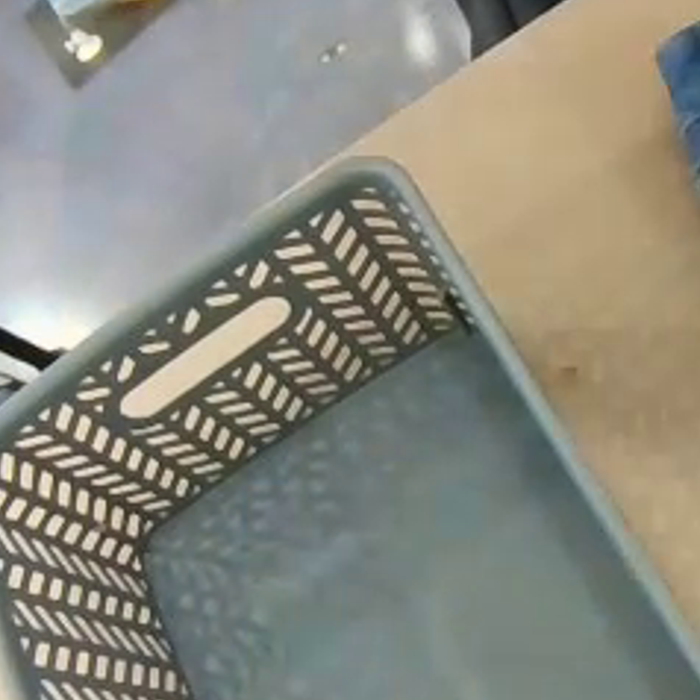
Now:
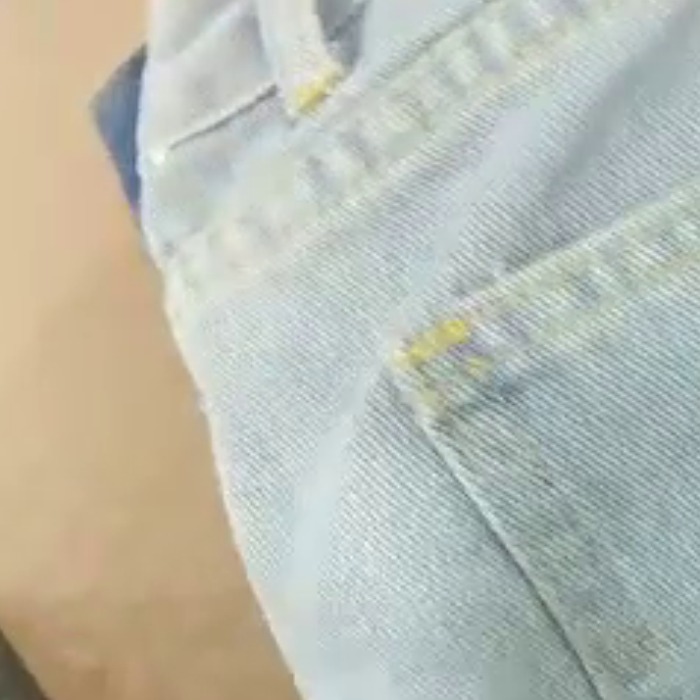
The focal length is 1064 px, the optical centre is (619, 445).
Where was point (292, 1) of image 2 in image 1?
out of view
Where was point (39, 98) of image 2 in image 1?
[578, 71]
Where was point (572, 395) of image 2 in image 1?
out of view
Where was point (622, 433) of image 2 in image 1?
out of view
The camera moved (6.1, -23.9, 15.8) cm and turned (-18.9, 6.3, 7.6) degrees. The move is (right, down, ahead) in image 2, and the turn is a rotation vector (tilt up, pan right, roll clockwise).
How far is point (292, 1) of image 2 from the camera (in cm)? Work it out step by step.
Same point in image 1: out of view, so can't triangulate
Depth by eye ≈ 15.9 cm
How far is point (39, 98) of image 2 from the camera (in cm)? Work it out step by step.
Same point in image 1: (578, 71)
Lens distortion: too large to triangulate
Depth by eye ≈ 27.0 cm
